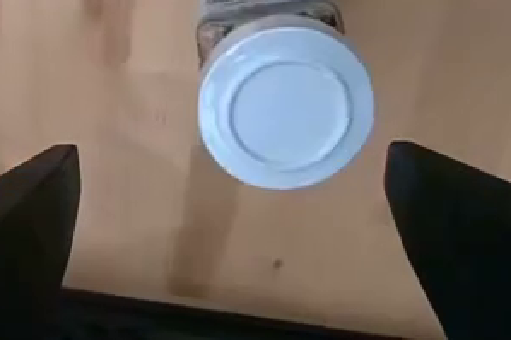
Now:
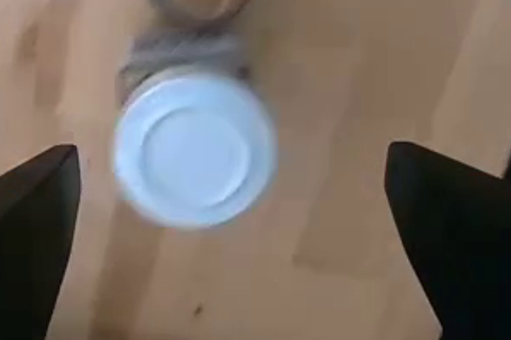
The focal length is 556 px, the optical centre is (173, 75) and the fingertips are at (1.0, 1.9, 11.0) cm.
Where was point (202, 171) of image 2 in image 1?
[294, 130]
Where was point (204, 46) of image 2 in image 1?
out of view
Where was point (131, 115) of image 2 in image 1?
[215, 73]
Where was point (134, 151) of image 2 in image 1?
[219, 110]
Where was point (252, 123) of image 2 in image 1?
[350, 78]
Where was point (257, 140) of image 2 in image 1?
[355, 96]
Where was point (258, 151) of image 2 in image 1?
[357, 107]
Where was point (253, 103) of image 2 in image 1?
[350, 56]
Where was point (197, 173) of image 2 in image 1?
[288, 132]
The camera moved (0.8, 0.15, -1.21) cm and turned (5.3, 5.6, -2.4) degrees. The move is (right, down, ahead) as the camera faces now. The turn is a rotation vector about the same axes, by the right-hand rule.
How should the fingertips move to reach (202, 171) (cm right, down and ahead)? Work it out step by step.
Match in image 1: (294, 130)
Lens distortion: small
Without the rotation = (294, 130) rotated by (-5.3, -5.6, 2.4) degrees = (236, 185)
Disparity in x = 236 - 202 = 34 px
Pixels from centre = 236 - 173 = 63 px
Depth = (focal length * move right - pixels from centre * move ahead) / disparity = (556 * 0.8 - 63 * (-1.21)) / 34 = (444.8 - (-76.23)) / 34 = 521.03 / 34 = 15.3 cm
Right of the camera = (x - centre x) * depth / focal length = (202 - 173) * 15.3 / 556 = 0.8 cm
Down from the camera = (y - centre y) * depth / focal length = (171 - 75) * 15.3 / 556 = 2.6 cm
From the fingertips = (right, down, depth) - fingertips = (0.8, 2.6, 15.3) - (1.0, 1.9, 11.0) = (-0.2, 0.7, 4.3) cm
Between the fingers? no
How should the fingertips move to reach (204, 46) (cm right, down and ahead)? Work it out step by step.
Match in image 1: out of view, so can't triangulate
Estimated depth: about 18.5 cm
Right of the camera = (x - centre x) * depth / focal length = (204 - 173) * 18.5 / 556 = 1.0 cm
Down from the camera = (y - centre y) * depth / focal length = (46 - 75) * 18.5 / 556 = -1.0 cm
From the fingertips = (right, down, depth) - fingertips = (1.0, -1.0, 18.5) - (1.0, 1.9, 11.0) = (0.0, -2.9, 7.5) cm
Between the fingers? no
